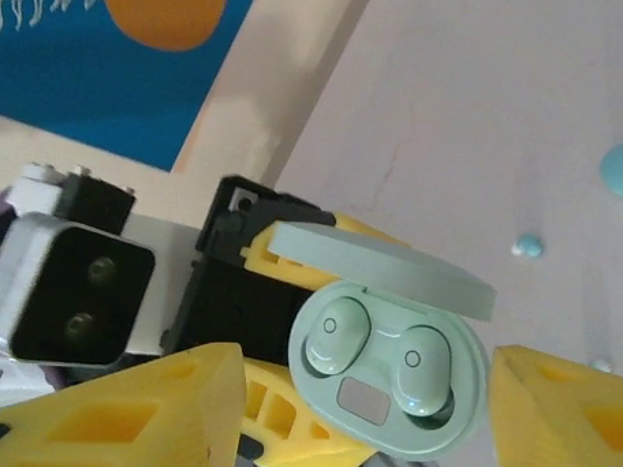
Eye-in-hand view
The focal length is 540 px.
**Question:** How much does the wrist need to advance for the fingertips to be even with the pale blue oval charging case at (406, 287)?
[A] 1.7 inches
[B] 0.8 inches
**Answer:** B

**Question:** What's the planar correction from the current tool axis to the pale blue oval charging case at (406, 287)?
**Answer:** 0.3 inches right, 0.1 inches up

